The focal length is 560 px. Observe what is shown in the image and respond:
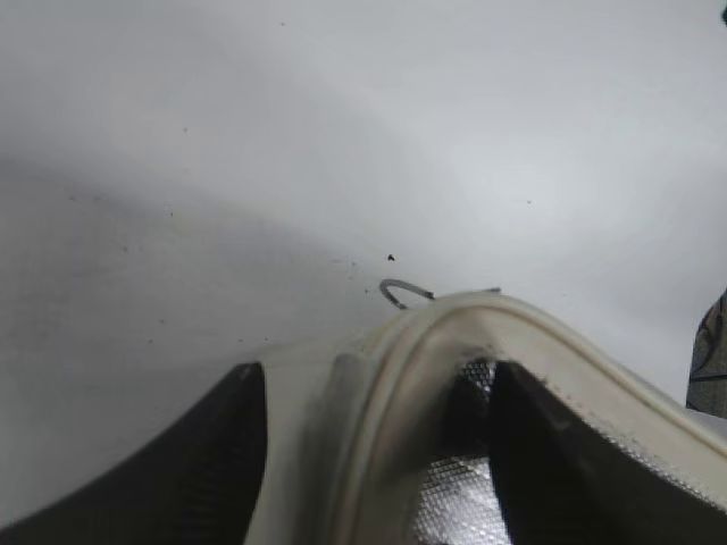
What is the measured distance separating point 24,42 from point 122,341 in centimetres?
13.0

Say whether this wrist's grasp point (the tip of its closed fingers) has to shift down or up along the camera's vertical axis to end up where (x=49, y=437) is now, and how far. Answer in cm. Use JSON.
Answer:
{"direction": "down", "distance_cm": 3.3}

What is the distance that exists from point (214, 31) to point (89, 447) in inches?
7.38

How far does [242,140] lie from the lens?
258mm

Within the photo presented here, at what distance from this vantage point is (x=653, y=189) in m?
0.34

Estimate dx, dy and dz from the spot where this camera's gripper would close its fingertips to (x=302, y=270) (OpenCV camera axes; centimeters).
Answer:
(-3.1, -2.8, 13.6)

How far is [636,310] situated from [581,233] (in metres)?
0.06

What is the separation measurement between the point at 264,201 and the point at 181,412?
0.10 meters

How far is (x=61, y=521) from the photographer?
0.214 feet

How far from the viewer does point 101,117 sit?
238 millimetres

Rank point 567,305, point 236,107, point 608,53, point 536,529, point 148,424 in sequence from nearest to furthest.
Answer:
point 536,529
point 148,424
point 236,107
point 567,305
point 608,53

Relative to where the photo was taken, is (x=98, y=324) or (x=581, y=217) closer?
(x=98, y=324)

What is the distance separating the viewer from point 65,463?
0.688 feet

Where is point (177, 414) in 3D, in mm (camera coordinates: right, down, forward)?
(-75, 65, 227)

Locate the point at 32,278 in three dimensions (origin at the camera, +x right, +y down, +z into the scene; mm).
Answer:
(-128, 10, 217)

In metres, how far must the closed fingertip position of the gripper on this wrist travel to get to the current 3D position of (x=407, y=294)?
0.15

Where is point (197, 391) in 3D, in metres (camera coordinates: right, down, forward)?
(-0.068, 0.056, 0.231)

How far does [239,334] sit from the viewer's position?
0.24m

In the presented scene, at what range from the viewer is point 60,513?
6.7 centimetres

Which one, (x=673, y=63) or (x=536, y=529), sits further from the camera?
(x=673, y=63)

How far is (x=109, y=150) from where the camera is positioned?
0.24 m

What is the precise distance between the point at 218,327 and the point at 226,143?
0.08 m

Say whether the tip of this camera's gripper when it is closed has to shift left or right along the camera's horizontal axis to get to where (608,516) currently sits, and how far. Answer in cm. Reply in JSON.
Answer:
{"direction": "right", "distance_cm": 2.7}

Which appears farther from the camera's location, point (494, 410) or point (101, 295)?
point (101, 295)

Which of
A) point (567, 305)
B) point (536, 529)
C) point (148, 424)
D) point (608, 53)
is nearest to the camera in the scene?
point (536, 529)

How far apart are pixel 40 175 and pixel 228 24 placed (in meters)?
0.11

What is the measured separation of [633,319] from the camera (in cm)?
32.0
